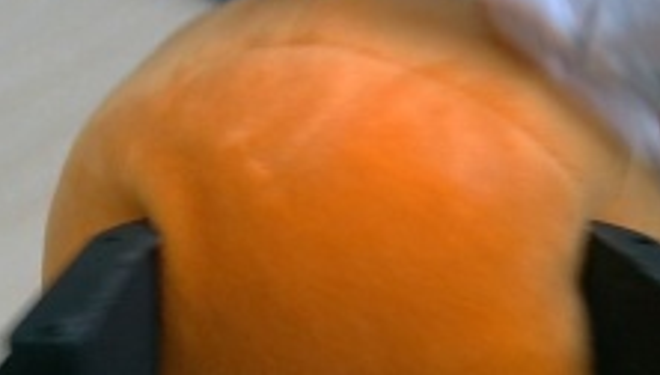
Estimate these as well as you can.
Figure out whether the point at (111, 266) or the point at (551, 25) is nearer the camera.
the point at (111, 266)
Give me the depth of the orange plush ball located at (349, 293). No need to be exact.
3 in
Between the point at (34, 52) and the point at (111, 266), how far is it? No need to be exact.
9 in
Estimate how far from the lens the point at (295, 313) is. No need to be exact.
3 in
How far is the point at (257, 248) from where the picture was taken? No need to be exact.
3 in
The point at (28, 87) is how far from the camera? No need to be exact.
10 in
